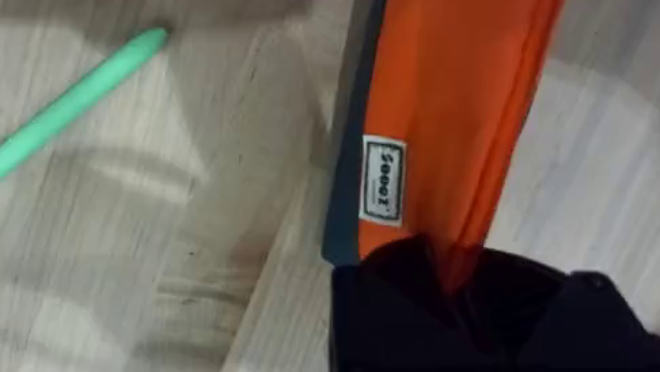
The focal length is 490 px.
Okay, the spot at 217,136 versus the orange fabric at 462,95: which one's closer to the camera? -> orange fabric at 462,95
Tell me the distance from the camera to the green pen at 46,121. In cm, please. No need to be exact. Just the number. -> 20
Tell me the distance from the viewpoint to the spot at 23,7. In cm, please. No need to be exact. Just the number. -> 19
For this image, determine the depth of the spot at 346,336. In cm, please. No need to be exact. Just the number. -> 14
Tell me the distance from the camera to the spot at 15,4. In cm, please. No need to be exact. Just the number. -> 19
dist the orange fabric at 462,95 to the green pen at 46,121 (cm)? No need to be exact. Just the number. -> 16
Which is farther from the spot the photo was taken from, the spot at 649,27 or the spot at 355,314? -> spot at 649,27
